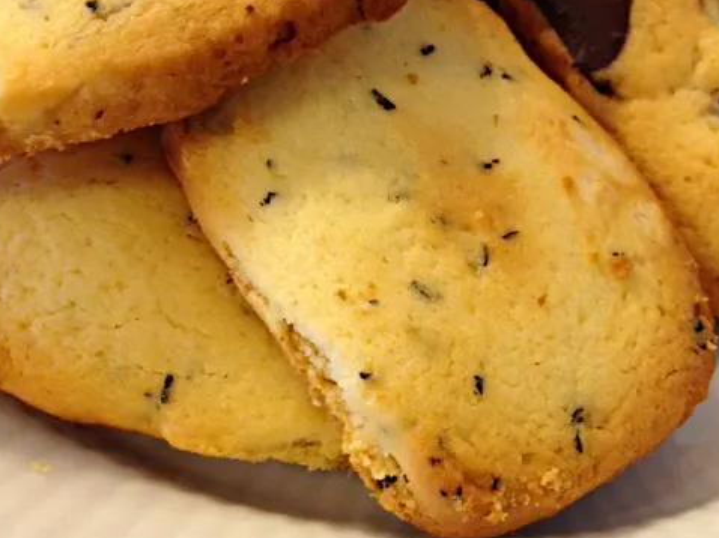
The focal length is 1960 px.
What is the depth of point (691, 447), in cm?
20.0
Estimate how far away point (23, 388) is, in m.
0.19
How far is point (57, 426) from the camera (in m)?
0.19
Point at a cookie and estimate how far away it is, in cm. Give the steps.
Position in the image: (455, 266)
Opposite edges: (288, 68), (621, 465)
Span in the image = sqrt((621 - 288)^2 + (465 - 68)^2) = 518 px
True span: about 5.0 cm
Depth = focal length * true span / span in the image = 1960 * 5.0 / 518 = 18.9 cm
